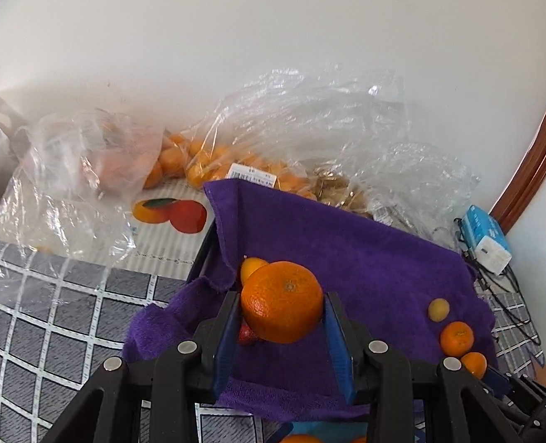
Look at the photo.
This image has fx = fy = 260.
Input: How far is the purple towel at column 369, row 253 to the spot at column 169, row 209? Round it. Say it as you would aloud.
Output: twenty-four centimetres
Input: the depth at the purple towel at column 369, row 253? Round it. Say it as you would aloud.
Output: twenty-nine centimetres
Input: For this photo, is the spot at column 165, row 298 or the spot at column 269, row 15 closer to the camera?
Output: the spot at column 165, row 298
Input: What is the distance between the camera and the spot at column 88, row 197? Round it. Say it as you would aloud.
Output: nineteen centimetres
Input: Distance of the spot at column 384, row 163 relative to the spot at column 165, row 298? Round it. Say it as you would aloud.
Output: thirty-two centimetres
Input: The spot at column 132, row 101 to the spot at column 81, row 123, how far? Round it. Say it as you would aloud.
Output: thirteen centimetres
